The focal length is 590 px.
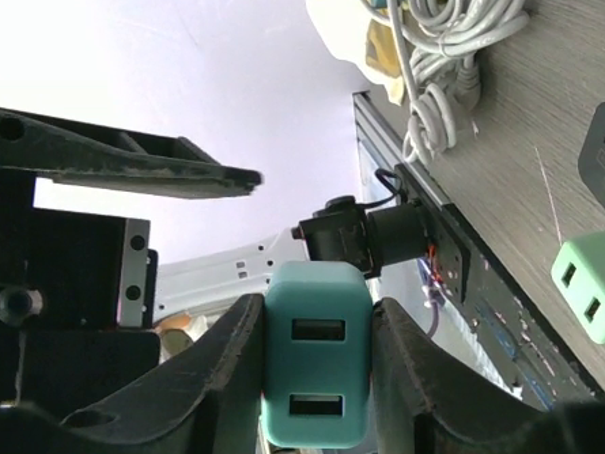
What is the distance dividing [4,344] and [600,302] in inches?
8.69

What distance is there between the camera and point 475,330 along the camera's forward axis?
57.5 cm

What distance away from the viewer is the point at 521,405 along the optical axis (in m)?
0.07

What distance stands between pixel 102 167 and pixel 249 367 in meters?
0.10

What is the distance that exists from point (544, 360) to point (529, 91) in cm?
20.8

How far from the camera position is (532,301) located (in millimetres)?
458

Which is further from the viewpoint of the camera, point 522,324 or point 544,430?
point 522,324

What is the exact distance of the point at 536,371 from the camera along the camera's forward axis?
0.47 m

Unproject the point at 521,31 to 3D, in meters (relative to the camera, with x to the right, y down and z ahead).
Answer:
(0.141, -0.125, 0.372)

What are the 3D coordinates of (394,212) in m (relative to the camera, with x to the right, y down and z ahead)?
(0.101, -0.015, 0.633)

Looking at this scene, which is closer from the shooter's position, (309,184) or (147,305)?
(147,305)

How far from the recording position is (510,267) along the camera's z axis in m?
0.47

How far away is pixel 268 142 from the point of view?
905 millimetres

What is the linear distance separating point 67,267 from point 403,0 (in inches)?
14.57

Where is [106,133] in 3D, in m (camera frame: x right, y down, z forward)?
(-0.070, -0.034, 0.216)

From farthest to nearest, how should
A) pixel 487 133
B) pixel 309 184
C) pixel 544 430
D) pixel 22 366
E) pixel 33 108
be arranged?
pixel 309 184 > pixel 33 108 > pixel 487 133 > pixel 22 366 > pixel 544 430

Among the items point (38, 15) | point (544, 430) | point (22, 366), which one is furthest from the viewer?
point (38, 15)

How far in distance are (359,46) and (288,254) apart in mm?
226

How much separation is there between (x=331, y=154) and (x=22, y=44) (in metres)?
0.46

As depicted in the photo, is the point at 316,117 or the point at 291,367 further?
the point at 316,117

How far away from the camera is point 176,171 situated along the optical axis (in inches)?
6.85

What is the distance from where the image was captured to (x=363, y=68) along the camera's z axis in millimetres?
643

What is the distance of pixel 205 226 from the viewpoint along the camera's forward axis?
96.1cm
